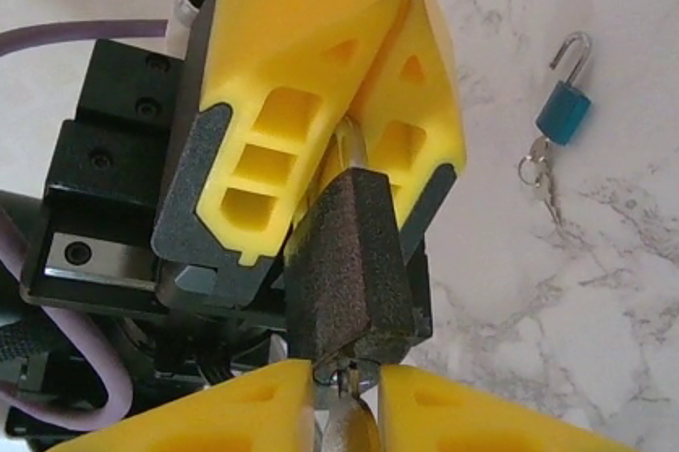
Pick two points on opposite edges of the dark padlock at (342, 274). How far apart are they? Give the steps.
True span ≈ 2.9 cm
Endpoints: (330, 183), (355, 360)
Apparent span = √((355 - 330)² + (360 - 183)²) = 179 px
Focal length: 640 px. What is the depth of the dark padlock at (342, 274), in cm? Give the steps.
Distance = focal length × true span / apparent span = 640 × 2.9 / 179 = 10.4 cm
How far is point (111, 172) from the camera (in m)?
0.153
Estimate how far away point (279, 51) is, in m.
0.106
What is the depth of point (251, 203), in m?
0.126
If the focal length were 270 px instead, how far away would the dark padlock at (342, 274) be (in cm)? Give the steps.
Distance = focal length × true span / apparent span = 270 × 2.9 / 179 = 4.4 cm
